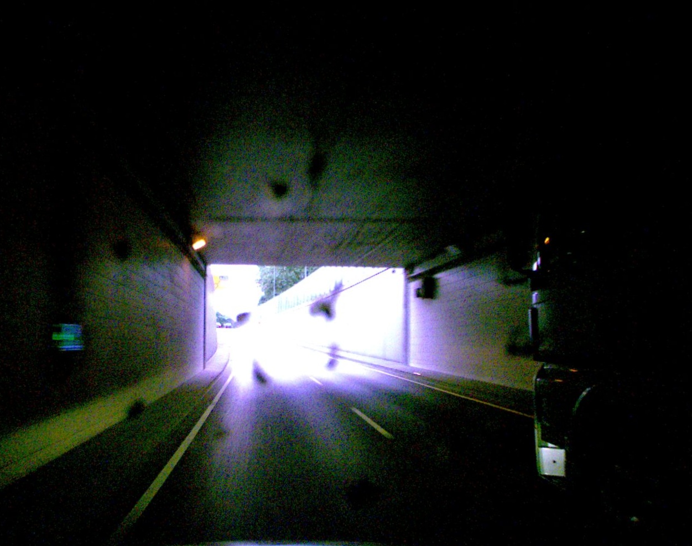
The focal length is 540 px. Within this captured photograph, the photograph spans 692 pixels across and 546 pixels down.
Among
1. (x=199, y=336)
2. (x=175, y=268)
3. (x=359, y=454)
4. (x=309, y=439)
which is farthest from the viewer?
(x=199, y=336)

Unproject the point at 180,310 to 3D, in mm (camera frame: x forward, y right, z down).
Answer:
(15065, -4755, 1038)

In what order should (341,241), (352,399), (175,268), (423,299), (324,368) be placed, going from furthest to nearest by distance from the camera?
(324,368), (423,299), (341,241), (175,268), (352,399)

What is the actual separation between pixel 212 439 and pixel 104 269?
2.98 metres

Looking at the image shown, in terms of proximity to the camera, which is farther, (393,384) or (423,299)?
(423,299)

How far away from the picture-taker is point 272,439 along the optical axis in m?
7.88

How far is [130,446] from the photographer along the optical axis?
256 inches

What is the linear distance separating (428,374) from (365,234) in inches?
209

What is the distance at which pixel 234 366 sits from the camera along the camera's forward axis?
27.2m

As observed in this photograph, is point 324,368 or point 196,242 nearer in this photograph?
point 196,242

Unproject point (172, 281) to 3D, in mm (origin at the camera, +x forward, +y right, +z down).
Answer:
(13585, -4491, 171)

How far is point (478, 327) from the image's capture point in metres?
16.9

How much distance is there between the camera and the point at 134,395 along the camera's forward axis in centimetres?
917

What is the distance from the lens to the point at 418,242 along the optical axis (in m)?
18.8

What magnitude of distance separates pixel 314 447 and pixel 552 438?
3.57m

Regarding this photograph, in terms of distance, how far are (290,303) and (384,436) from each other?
211 ft

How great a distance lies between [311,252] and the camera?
20281 millimetres

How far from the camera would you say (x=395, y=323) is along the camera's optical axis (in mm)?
27327

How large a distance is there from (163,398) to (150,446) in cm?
509

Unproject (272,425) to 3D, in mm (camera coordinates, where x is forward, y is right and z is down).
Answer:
(9090, -1259, 2606)

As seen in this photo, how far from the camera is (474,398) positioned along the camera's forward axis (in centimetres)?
1329

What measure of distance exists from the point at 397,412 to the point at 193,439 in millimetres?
4489

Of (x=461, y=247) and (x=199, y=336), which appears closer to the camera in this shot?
(x=461, y=247)
